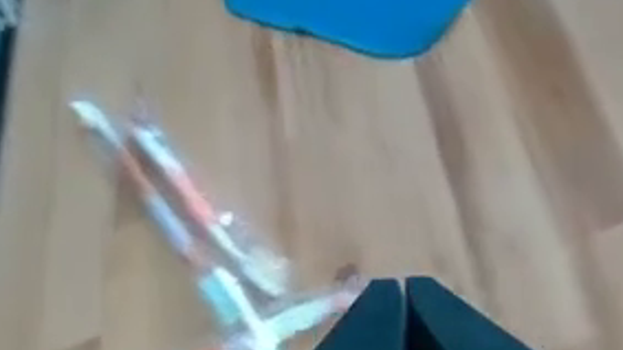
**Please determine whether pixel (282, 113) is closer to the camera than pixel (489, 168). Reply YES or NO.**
NO

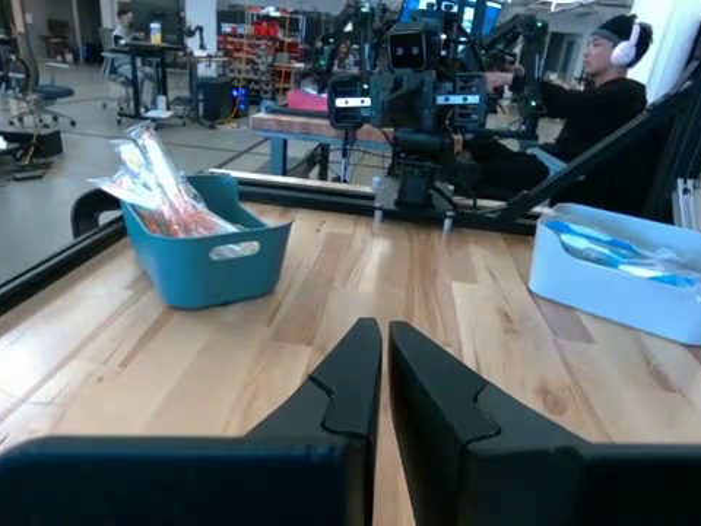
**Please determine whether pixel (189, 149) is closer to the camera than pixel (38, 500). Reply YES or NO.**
NO

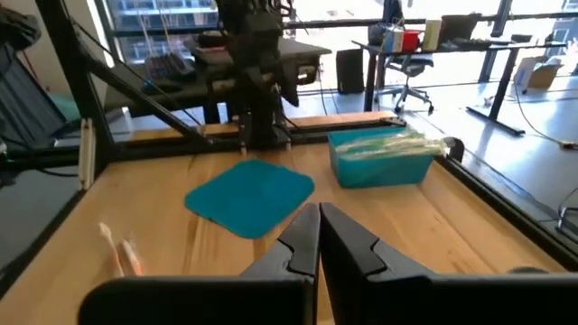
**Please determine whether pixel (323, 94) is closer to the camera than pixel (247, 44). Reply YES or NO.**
NO

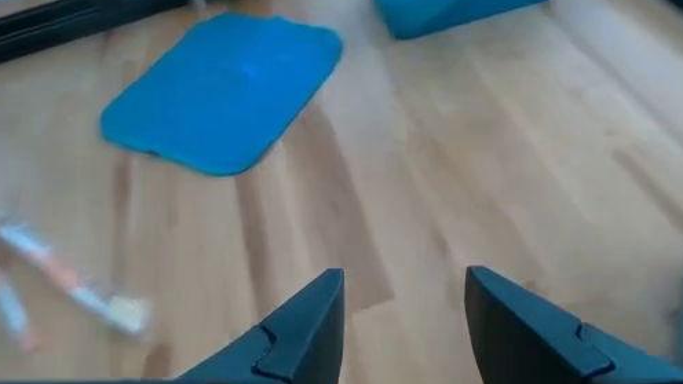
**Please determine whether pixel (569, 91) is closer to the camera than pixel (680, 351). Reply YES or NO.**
NO

